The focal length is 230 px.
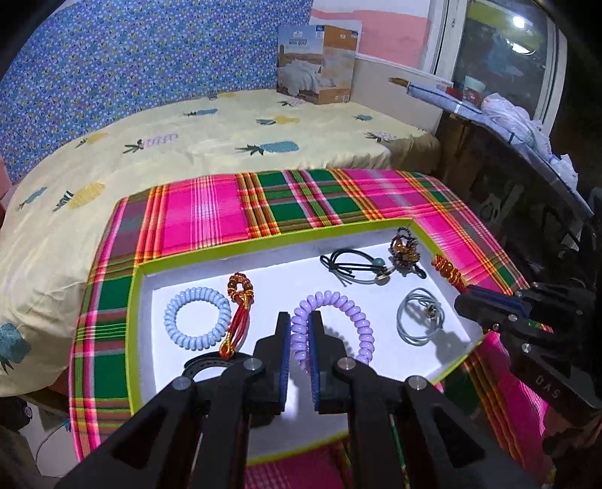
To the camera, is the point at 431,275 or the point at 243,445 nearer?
the point at 243,445

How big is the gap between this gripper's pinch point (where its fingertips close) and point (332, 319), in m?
0.057

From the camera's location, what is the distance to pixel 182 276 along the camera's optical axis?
0.177m

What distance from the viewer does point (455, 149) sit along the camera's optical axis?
2.261ft

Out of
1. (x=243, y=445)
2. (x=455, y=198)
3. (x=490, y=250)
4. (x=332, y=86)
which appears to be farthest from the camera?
(x=332, y=86)

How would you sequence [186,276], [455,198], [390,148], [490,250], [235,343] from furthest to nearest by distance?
1. [390,148]
2. [455,198]
3. [490,250]
4. [186,276]
5. [235,343]

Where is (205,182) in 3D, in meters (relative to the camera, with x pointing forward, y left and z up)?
(0.288, 0.126, 0.104)

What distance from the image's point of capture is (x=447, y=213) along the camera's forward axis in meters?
0.316

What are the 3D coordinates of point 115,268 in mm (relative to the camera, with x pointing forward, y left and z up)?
(179, 183, -10)

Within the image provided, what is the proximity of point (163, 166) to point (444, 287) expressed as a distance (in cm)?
60.2

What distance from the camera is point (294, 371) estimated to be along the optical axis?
0.147 metres

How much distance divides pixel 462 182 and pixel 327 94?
900 millimetres

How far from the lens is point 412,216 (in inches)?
11.58

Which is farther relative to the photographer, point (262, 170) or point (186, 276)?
point (262, 170)

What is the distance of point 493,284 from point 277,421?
0.304m

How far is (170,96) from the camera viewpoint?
0.852 m

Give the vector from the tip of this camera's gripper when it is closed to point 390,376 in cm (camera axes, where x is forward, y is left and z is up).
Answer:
(1.8, -7.0, -5.4)

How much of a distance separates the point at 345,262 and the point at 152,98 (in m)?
1.265

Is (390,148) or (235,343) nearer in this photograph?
(235,343)

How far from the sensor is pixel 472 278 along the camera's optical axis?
229 millimetres

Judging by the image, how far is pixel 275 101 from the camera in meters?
1.043

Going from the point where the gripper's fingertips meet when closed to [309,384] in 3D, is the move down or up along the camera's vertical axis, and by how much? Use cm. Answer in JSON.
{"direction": "down", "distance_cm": 5.1}

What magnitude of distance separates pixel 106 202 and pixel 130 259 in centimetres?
31.2

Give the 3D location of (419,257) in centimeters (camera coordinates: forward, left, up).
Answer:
(20.9, -12.2, 0.1)

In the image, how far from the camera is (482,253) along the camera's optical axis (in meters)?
0.265

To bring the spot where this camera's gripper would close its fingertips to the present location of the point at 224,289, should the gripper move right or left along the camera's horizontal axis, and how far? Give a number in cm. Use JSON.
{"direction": "left", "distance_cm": 6.0}

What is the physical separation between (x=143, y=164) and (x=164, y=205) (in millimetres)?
377
